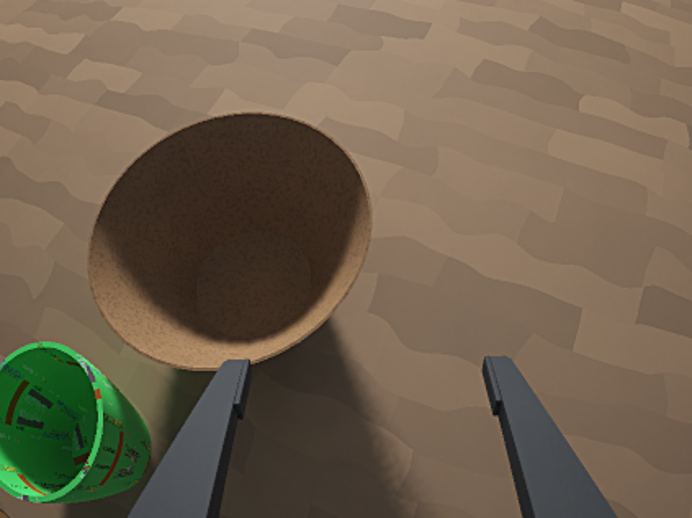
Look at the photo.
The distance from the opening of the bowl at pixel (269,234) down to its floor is 7.7 cm.
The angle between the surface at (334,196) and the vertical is 29 deg.
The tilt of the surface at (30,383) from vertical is 6 deg.
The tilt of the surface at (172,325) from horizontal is 60 deg.
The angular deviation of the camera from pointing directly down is 28 deg.
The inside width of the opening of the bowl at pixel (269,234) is 16.9 cm.
